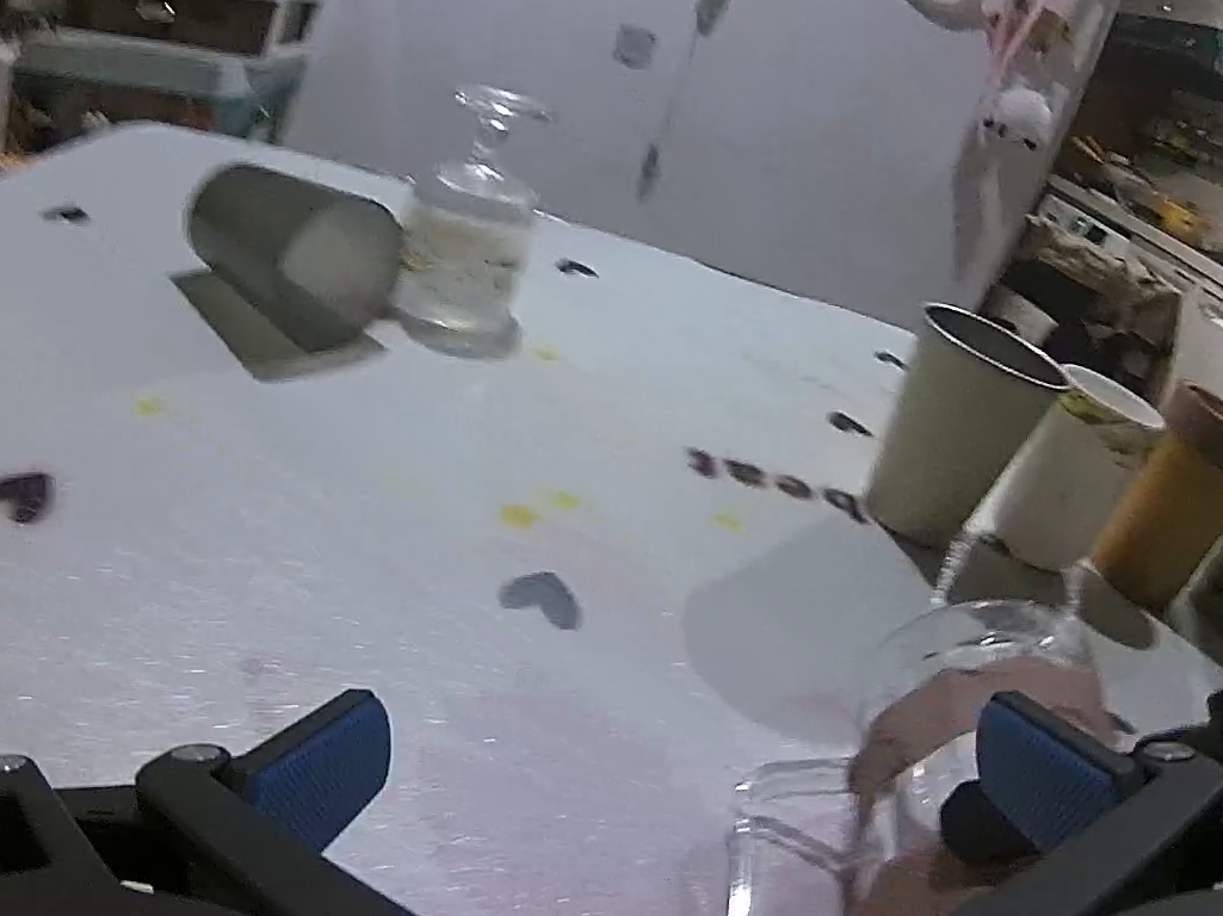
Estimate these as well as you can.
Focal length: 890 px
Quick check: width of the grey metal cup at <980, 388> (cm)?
6.2 centimetres
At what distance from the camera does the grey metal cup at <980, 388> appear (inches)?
15.0 inches
